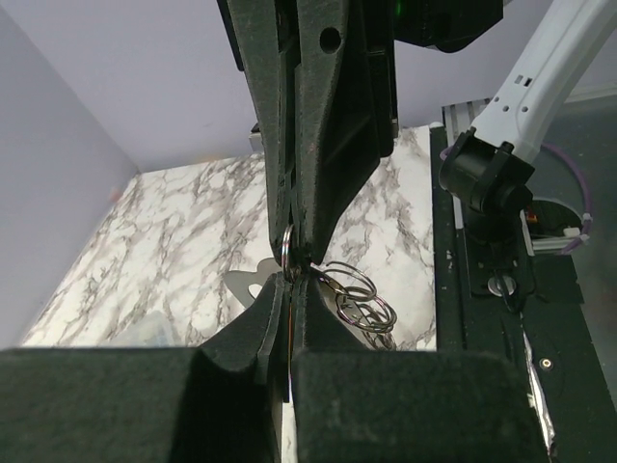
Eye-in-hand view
Of the two, the surface at (445, 121) and the surface at (576, 428), which is closest to the camera? the surface at (576, 428)
Give me the depth of the surface at (258, 77). 141 mm
Using depth, how far is the surface at (308, 158) from the surface at (445, 121)? 635 mm
What depth would a depth sensor at the camera report for the surface at (423, 324)? 450 mm
Report the depth value at the surface at (308, 158). 135 mm
Now find how far the surface at (218, 143) is from the surface at (258, 77). 754 mm
